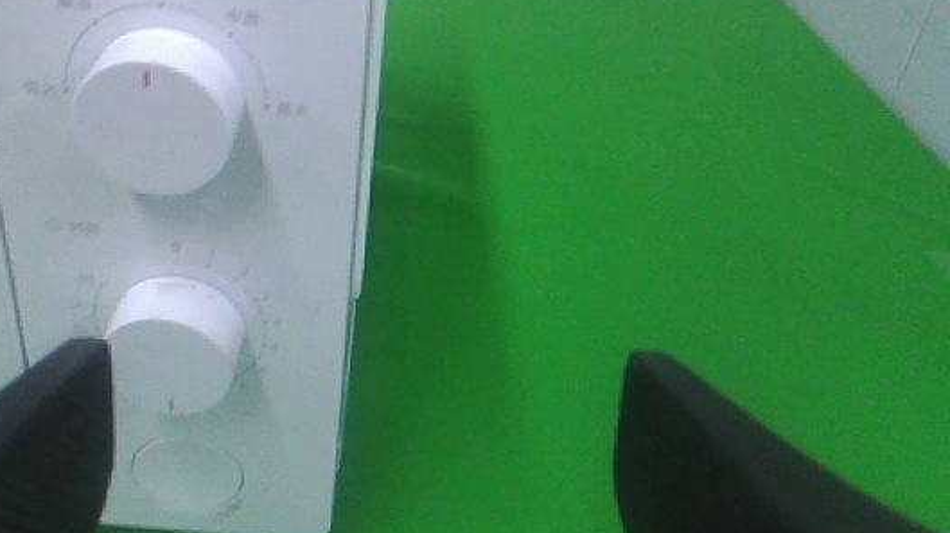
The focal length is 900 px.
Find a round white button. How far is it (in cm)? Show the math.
Location: (157, 106)
Edge pixels: (122, 184), (196, 36)
Size in the image = √((196 - 122)² + (184 - 36)²) = 165 px
Actual size ≈ 3.8 cm
Depth = focal length · actual size / size in the image = 900 · 3.8 / 165 = 20.7 cm
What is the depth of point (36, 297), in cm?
24.5
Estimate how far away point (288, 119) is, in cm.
21.7
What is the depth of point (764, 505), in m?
0.089
